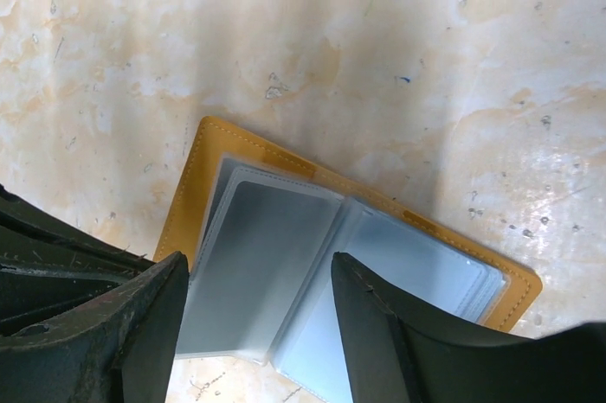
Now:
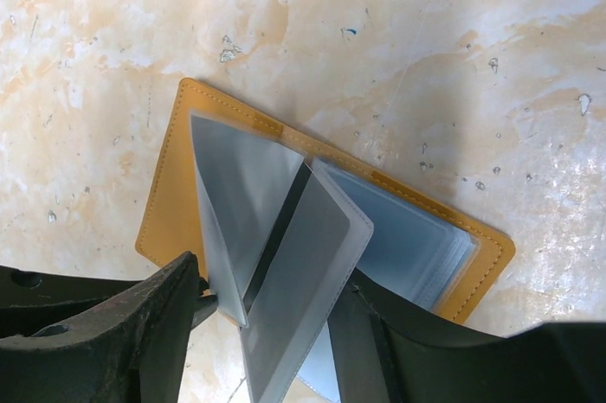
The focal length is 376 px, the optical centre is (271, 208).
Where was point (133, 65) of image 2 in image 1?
[170, 94]
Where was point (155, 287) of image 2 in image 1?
on the gripper
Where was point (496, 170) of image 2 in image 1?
[544, 220]
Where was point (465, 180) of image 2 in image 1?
[513, 227]
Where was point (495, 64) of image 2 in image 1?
[547, 121]
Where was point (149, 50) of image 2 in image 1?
[188, 81]
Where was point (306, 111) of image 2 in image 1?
[355, 152]
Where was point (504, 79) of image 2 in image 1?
[555, 136]
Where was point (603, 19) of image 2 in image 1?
out of view
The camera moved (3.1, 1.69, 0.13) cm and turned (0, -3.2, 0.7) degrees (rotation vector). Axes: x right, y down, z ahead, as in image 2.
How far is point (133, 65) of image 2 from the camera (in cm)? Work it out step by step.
Same point in image 1: (170, 94)
Lens distortion: small
Corrected for the turn = (170, 94) rotated by (0, 3.2, -0.7) degrees = (191, 97)
Disparity in x = 191 - 133 = 58 px
Pixels from centre = 191 - 271 = -80 px
Depth = (focal length * move right - pixels from centre * move ahead) / disparity = (376 * 3.1 - (-80) * 0.13) / 58 = (1165.6 - (-10.4)) / 58 = 1176 / 58 = 20.3 cm
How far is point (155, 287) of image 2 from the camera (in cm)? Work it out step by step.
Same point in image 1: it moves with the camera, so can't triangulate
Estimated depth: about 10.2 cm
